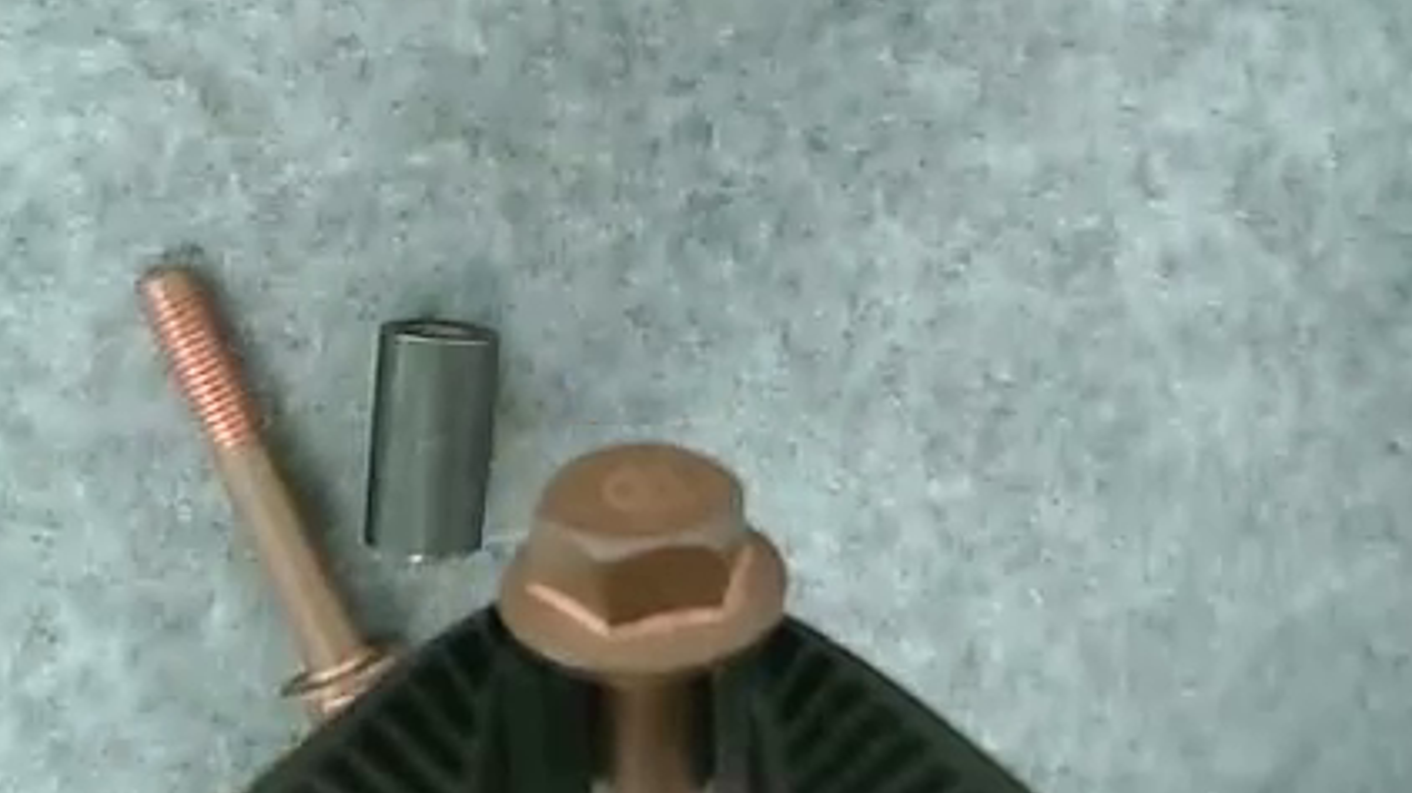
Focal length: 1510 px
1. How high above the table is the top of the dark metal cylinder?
1.6 cm.
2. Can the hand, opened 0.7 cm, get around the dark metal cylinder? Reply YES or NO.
NO.
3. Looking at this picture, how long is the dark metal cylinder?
3.5 cm.
